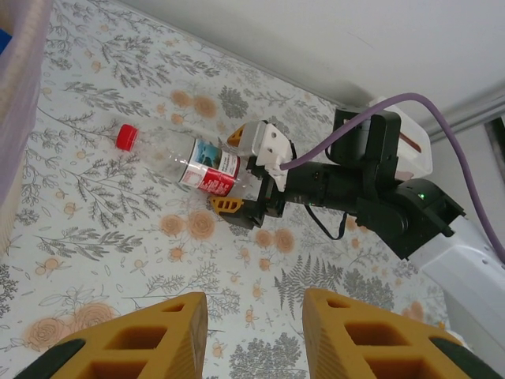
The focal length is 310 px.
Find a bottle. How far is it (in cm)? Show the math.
Position in the image: (186, 159)
Edge pixels: (177, 180), (192, 137)
Apparent size = √((192 − 177)² + (180 − 137)²) = 46 px
Physical size ≈ 6.0 cm
Distance from the camera = focal length × physical size / apparent size = 310 × 6.0 / 46 = 40.4 cm
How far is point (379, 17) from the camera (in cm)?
56.1
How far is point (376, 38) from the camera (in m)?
0.604
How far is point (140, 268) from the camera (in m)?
0.372
